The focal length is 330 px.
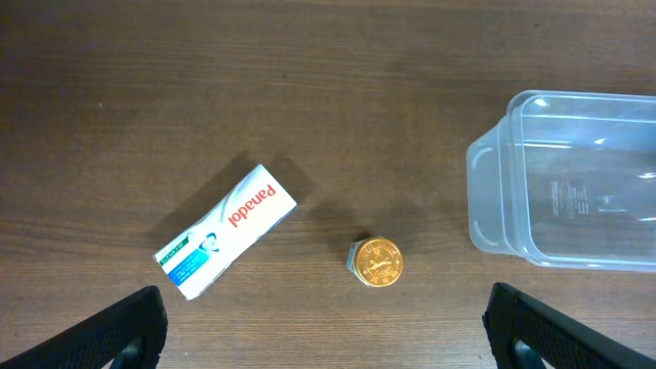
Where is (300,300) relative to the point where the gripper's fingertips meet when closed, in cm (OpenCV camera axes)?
(-2.6, 7.3, 21.4)

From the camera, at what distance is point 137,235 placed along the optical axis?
31.0cm

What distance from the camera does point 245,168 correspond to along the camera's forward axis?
1.079ft

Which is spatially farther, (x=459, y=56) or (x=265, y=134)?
(x=459, y=56)

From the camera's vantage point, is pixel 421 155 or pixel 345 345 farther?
pixel 421 155

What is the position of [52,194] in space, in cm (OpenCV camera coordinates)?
(-26.2, 0.8, 31.2)

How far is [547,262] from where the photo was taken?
23.5 cm

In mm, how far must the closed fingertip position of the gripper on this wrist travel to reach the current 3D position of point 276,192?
209

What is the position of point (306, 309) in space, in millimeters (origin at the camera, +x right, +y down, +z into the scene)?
(-21, 114, 308)

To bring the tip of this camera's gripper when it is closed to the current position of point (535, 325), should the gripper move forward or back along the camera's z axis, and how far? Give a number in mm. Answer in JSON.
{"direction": "back", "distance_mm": 22}

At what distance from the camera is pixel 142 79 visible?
339mm

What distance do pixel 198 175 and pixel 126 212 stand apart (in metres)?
0.074

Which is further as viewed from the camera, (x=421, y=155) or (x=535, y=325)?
(x=421, y=155)

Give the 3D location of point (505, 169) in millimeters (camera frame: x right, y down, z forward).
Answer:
(137, -12, 258)

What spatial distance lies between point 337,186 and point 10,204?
0.307 metres

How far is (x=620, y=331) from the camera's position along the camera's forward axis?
0.324 metres

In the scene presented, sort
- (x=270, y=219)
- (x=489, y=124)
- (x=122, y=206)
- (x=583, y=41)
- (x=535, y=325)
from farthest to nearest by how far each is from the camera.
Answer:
(x=583, y=41) > (x=489, y=124) > (x=122, y=206) > (x=270, y=219) > (x=535, y=325)

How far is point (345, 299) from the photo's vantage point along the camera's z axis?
31.2cm

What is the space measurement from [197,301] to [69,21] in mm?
321

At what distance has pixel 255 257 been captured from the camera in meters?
0.313

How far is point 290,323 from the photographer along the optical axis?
0.305 metres

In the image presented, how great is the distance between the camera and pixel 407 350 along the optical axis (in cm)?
30.7

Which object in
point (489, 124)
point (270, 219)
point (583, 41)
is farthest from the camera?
point (583, 41)

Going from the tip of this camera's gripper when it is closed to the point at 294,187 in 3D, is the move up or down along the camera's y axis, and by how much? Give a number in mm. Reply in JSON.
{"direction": "up", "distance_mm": 32}

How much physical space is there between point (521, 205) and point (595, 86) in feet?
0.810

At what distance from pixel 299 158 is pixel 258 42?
5.36 inches

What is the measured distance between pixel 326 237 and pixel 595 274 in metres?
0.274
